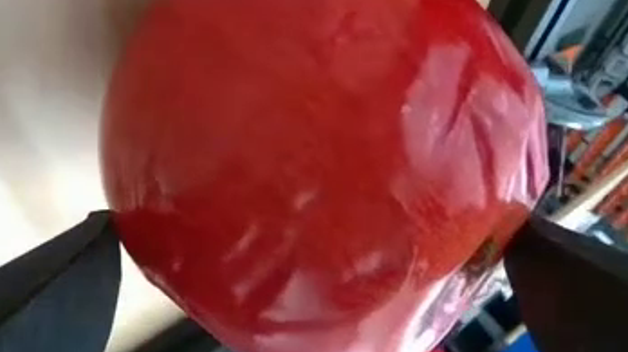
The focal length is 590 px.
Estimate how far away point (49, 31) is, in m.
0.09
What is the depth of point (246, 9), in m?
0.09
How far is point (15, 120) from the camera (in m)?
0.10
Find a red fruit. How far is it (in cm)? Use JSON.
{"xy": [325, 156], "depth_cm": 8.0}
